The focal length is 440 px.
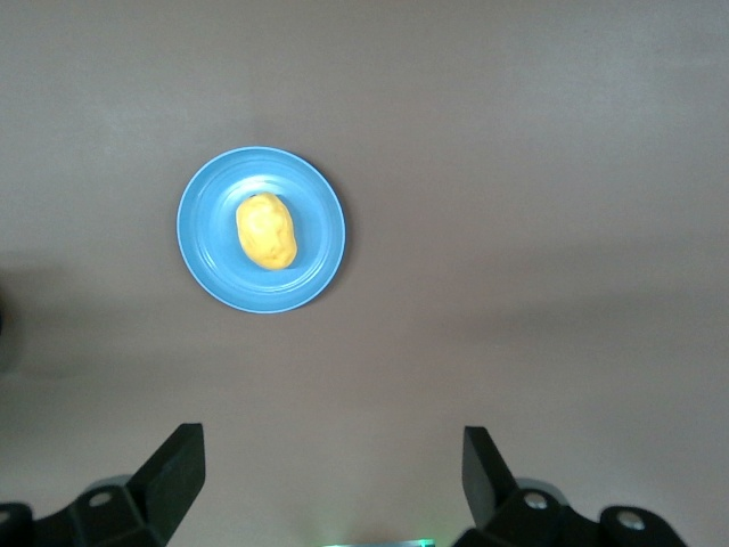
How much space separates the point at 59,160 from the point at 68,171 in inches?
0.64

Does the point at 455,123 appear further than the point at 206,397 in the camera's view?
No

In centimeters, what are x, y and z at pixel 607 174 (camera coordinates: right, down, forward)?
(29.0, -12.1, 52.9)

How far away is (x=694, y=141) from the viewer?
1.706 ft

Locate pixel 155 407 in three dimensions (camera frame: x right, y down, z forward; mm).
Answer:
(-291, 181, 601)

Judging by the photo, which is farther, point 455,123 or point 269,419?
point 269,419

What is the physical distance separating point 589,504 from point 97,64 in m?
0.868

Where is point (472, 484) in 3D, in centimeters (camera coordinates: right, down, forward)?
(3.2, 6.5, 13.5)

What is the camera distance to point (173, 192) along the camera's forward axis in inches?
21.01

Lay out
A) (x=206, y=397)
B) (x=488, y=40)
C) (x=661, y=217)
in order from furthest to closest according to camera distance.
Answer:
(x=206, y=397) → (x=661, y=217) → (x=488, y=40)

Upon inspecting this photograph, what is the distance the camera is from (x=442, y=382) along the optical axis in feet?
1.940

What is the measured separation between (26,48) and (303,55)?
1.032 ft

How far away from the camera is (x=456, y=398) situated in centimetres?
59.7

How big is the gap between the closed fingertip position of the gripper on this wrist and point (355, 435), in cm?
47.6

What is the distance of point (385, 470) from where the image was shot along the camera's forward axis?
624 millimetres

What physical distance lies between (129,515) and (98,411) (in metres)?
0.606

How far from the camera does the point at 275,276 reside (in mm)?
544

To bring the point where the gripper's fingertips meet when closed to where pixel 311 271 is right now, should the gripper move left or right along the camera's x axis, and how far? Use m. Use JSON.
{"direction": "left", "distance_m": 0.057}

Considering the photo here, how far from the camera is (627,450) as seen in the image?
0.616 m

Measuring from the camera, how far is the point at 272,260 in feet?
1.673

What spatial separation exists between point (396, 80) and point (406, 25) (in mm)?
59

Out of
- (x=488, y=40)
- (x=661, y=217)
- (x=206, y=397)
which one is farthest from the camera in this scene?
(x=206, y=397)

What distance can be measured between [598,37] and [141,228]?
58.4cm

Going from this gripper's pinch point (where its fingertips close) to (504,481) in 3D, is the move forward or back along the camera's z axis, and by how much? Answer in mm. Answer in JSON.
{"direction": "back", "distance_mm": 49}

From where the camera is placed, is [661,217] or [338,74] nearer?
[338,74]

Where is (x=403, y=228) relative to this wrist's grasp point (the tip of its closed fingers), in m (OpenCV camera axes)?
(0.056, -0.117, 0.380)

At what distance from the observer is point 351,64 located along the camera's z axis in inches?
19.72
